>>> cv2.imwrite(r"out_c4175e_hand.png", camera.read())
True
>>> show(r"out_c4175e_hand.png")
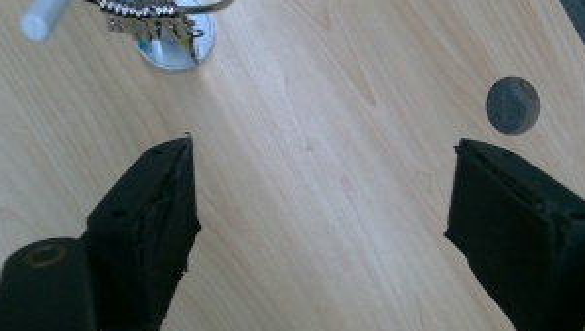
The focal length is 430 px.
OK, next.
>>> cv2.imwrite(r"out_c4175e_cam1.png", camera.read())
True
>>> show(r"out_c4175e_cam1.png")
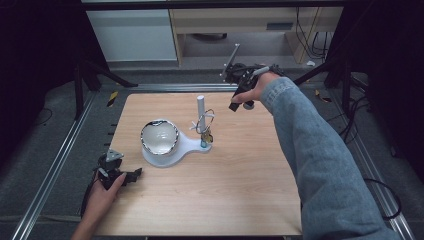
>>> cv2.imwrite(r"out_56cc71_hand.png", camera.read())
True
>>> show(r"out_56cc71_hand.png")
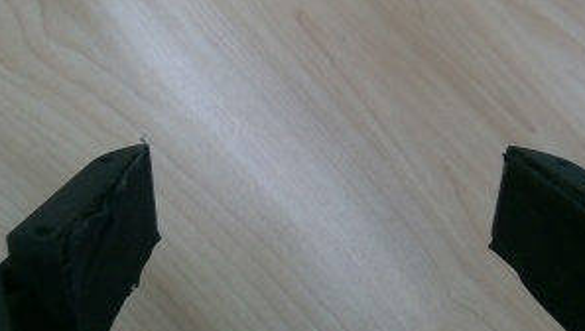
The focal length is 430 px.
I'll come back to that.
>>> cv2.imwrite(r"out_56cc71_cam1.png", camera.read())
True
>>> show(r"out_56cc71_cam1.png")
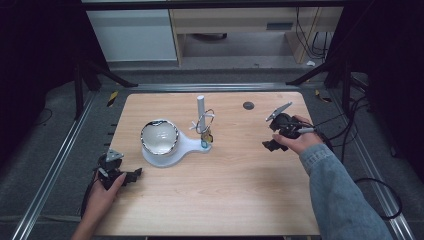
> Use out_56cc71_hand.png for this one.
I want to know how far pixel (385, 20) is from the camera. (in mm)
roughly 241 millimetres
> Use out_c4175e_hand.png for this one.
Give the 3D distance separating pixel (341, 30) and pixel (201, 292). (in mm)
roughly 231 millimetres
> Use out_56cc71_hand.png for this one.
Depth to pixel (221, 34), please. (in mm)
roughly 220 millimetres
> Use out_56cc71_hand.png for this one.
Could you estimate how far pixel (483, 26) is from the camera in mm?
roughly 254 millimetres
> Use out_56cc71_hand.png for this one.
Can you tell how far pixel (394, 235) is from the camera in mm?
roughly 225 millimetres
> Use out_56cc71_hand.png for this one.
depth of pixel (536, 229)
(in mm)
roughly 84 millimetres
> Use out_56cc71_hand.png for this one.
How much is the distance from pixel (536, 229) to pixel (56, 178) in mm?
roughly 193 millimetres
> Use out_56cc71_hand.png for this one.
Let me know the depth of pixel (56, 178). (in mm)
roughly 197 millimetres
